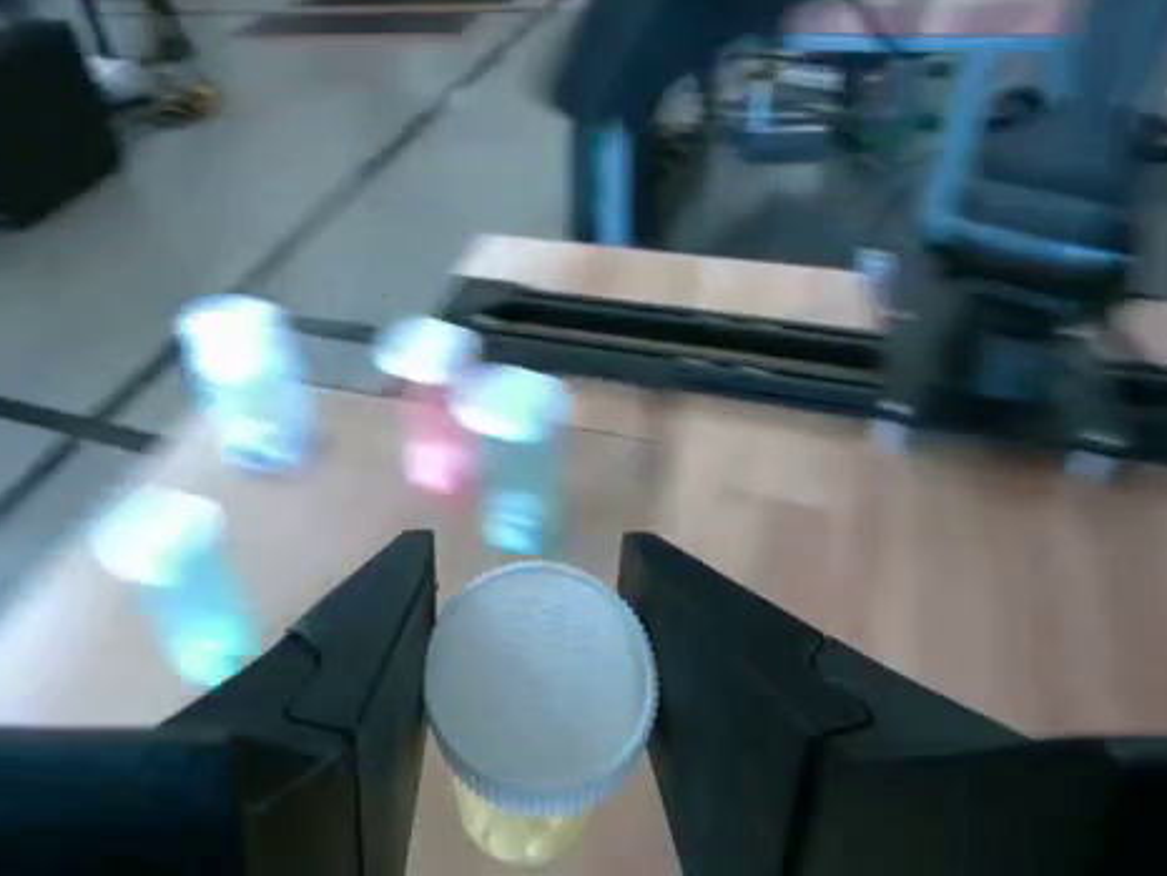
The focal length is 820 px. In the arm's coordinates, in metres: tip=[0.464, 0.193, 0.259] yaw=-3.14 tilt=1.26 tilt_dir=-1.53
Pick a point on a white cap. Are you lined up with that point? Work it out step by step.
White cap: at (538, 676)
Going straight down, the gripper lands: below the picture
Error right in the picture: about -0.001 m
Error up in the picture: about -0.023 m (as if seen from straight overhead; perspective puts the point's pixel above the landing spot)
Picture right, in the arm's axes = (cos(yaw), sin(yaw)) = (cos(-3.14), sin(-3.14)) = (-1.000, -0.002)
Picture up, in the arm's axes = (-sin(yaw), cos(yaw)) = (0.002, -1.000)
Move = error right * picture right + error up * picture up = -0.001 * (-1.000, -0.002) + (-0.023) * (0.002, -1.000) = (0.001, 0.023) m
New position = tip + move = (0.464, 0.193) + (0.001, 0.023) = (0.465, 0.216) m
Length of the move = sqrt(0.001^2 + 0.023^2) = 0.023 m
Lined up (within 0.02 m)? 0.023 >= 0.02, so no
